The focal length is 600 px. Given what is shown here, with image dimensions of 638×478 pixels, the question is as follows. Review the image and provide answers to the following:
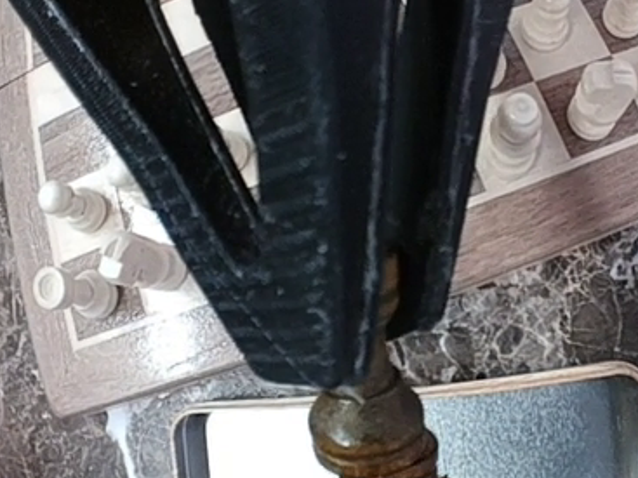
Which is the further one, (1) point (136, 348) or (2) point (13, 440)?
(2) point (13, 440)

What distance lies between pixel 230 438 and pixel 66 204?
0.102m

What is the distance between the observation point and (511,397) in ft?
0.633

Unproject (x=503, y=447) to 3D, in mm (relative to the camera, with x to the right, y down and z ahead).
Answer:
(62, 73, 191)

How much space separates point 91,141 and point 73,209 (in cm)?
3.4

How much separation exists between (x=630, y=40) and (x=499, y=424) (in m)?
0.143

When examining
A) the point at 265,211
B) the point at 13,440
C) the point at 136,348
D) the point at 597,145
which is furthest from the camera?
the point at 13,440

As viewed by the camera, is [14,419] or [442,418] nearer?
[442,418]

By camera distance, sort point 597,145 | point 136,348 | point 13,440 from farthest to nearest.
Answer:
point 13,440 → point 136,348 → point 597,145

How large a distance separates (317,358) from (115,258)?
11.3 cm

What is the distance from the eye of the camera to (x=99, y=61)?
6.6cm

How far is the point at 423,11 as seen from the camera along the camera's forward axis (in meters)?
0.069

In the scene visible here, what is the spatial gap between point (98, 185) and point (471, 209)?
136 millimetres

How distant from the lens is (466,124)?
70mm

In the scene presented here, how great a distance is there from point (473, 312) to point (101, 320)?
0.436 feet

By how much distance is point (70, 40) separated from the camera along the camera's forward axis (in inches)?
2.59

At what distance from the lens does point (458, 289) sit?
0.183 metres

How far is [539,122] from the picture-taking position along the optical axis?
16.9cm

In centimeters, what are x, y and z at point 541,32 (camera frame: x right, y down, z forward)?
(7.3, -6.9, 18.0)

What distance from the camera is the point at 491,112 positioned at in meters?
0.187

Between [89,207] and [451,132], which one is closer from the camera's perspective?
[451,132]

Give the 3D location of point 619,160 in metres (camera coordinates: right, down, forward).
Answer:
(0.098, -0.025, 0.176)

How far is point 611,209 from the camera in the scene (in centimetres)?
17.5
